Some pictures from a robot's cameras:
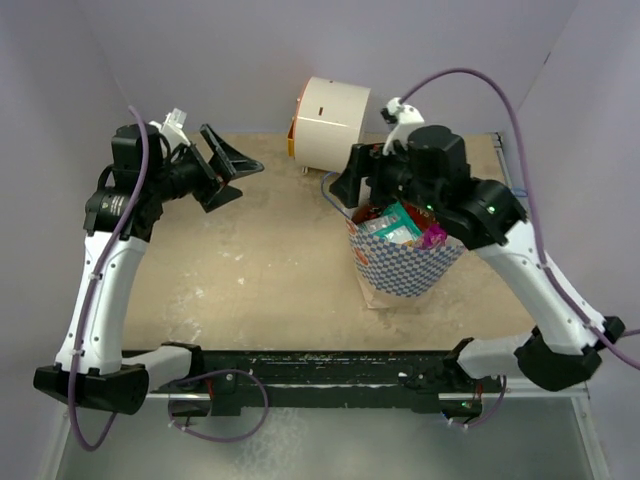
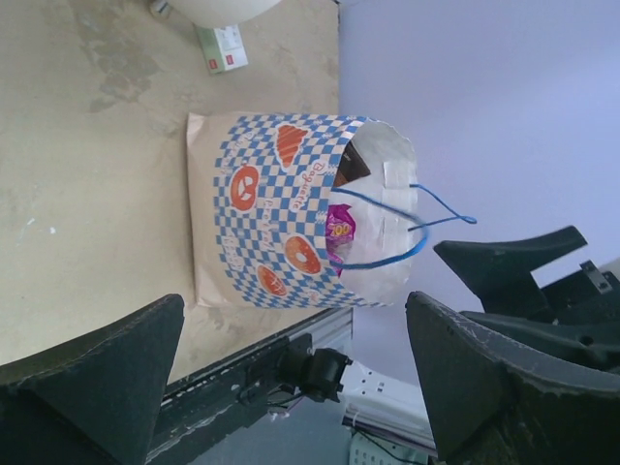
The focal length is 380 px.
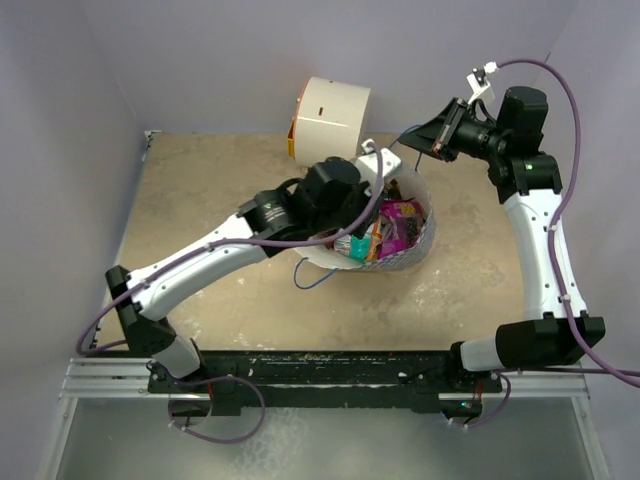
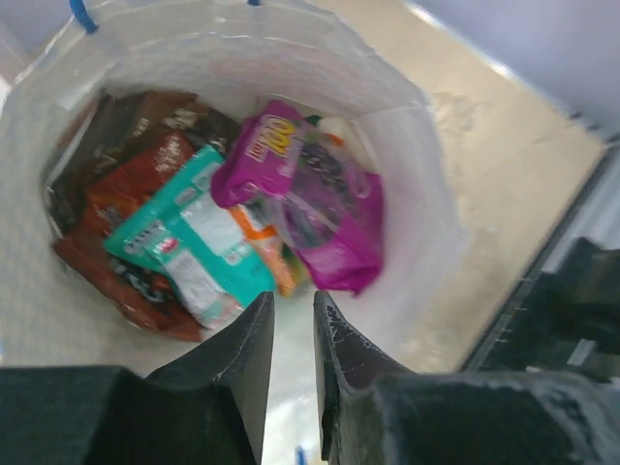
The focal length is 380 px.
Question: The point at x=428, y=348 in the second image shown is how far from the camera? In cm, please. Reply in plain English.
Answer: 12.0 cm, roughly.

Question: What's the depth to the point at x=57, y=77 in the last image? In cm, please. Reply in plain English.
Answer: The depth is 18.3 cm.

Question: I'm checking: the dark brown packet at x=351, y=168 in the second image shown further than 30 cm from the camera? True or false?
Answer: true

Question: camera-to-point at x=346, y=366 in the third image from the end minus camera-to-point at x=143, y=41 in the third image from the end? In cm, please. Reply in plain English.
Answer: Depth difference is 18.3 cm.

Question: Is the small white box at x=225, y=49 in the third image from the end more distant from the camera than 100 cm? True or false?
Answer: false

